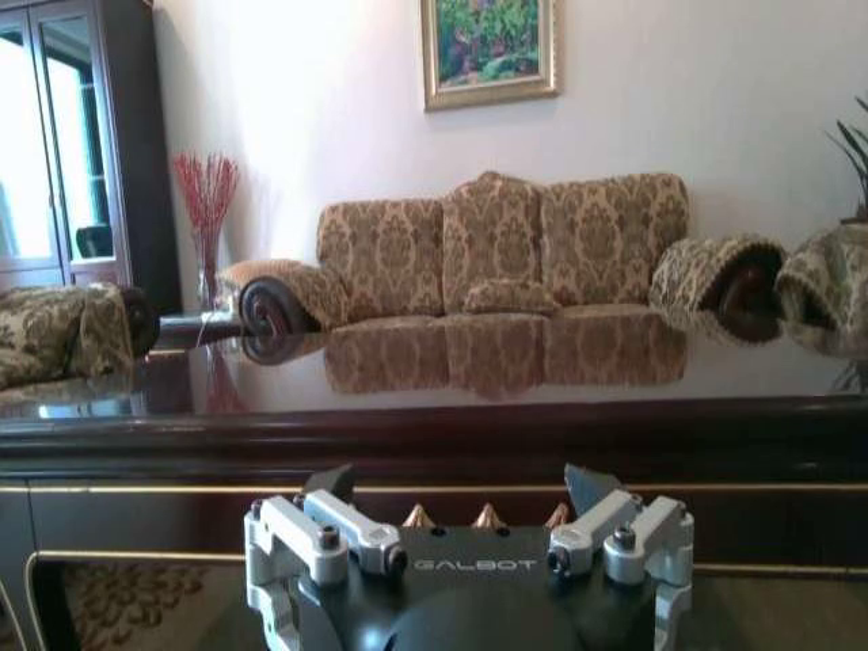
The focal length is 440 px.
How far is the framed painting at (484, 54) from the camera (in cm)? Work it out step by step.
Real size ≈ 78.9 cm
Opposite edges: (423, 55), (556, 53)
Size in the image = sqrt((556 - 423)^2 + (55 - 53)^2) = 133 px
Distance = focal length * real size / size in the image = 440 * 78.9 / 133 = 261.0 cm
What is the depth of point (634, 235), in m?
2.27
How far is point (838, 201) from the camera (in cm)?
240.8
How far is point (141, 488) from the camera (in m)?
0.77
